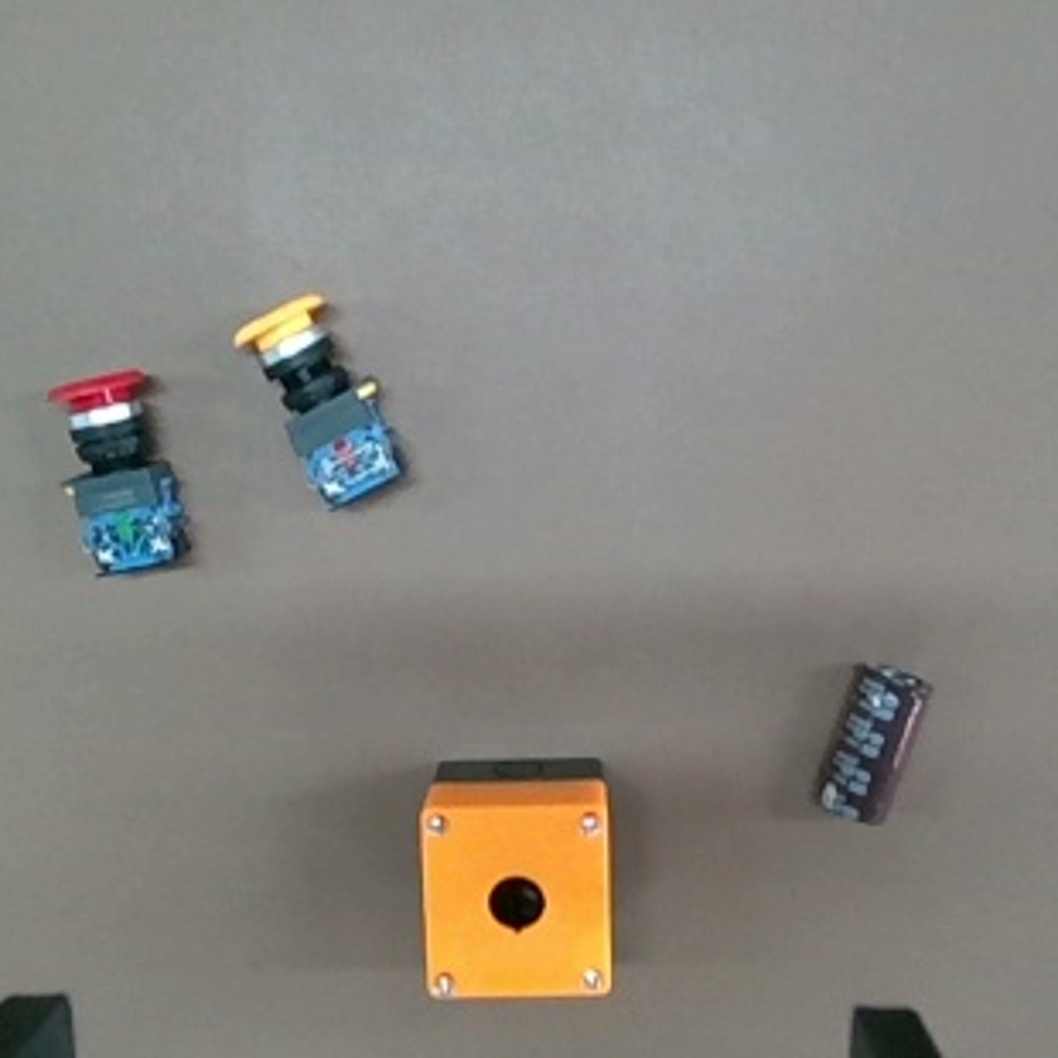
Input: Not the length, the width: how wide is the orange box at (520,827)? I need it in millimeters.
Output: 71 millimeters.
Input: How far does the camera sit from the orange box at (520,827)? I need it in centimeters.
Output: 50.7 centimeters.
